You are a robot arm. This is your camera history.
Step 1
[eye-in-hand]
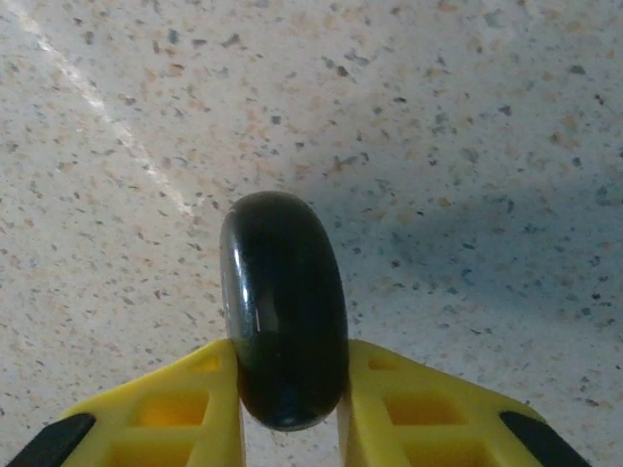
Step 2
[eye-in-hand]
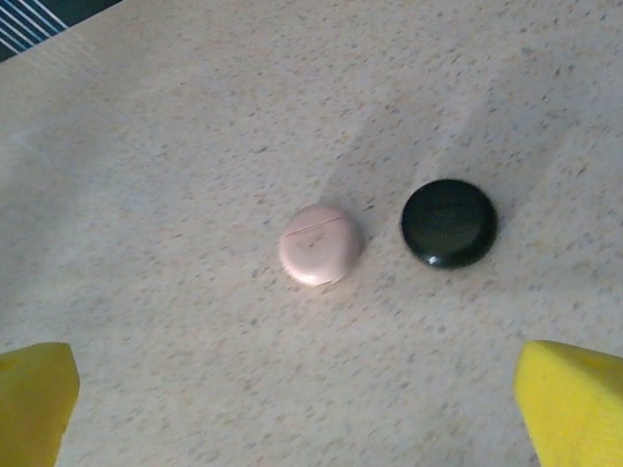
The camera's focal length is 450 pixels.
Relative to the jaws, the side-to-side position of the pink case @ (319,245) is 1.7cm to the right.
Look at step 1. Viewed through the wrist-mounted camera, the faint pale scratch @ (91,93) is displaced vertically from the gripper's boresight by 4.4cm up.
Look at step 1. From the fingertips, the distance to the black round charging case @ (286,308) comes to 2.3cm.
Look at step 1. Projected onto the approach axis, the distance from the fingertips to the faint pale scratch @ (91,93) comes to 5.5cm.
